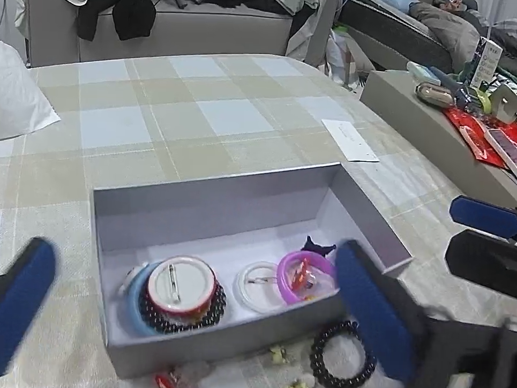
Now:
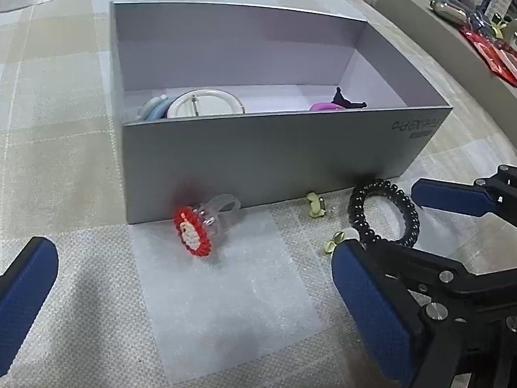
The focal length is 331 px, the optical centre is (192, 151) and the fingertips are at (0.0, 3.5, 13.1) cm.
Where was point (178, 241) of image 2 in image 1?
out of view
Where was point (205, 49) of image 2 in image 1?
[182, 214]
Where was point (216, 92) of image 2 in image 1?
[192, 259]
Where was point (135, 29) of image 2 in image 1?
[115, 208]
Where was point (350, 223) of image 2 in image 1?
[309, 368]
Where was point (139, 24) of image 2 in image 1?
[118, 204]
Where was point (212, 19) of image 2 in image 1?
[186, 190]
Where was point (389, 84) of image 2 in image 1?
[357, 225]
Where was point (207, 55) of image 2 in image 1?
[185, 218]
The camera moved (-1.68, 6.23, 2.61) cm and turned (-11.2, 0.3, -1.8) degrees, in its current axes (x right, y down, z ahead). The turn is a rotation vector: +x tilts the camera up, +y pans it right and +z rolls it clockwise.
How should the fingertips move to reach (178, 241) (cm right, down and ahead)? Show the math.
Same point in image 1: out of view, so can't triangulate
Estimated depth ~ 14.6 cm
Right of the camera = (x - centre x) * depth / focal length = (178 - 192) * 14.6 / 331 = -0.6 cm
Down from the camera = (y - centre y) * depth / focal length = (241 - 151) * 14.6 / 331 = 4.0 cm
From the fingertips = (right, down, depth) - fingertips = (-0.6, 4.0, 14.6) - (0.0, 3.5, 13.1) = (-0.6, 0.5, 1.5) cm
Is that point where the fingertips would close? maybe
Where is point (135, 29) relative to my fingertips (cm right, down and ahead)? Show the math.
Same point in image 1: (115, 208)
Lens distortion: too large to triangulate
Estimated depth ~ 17.5 cm
Right of the camera ~ -3.2 cm
Down from the camera ~ -6.9 cm
From the fingertips = (right, down, depth) - fingertips = (-3.2, -6.9, 17.5) - (0.0, 3.5, 13.1) = (-3.2, -10.4, 4.4) cm
Is that point where the fingertips would close? no
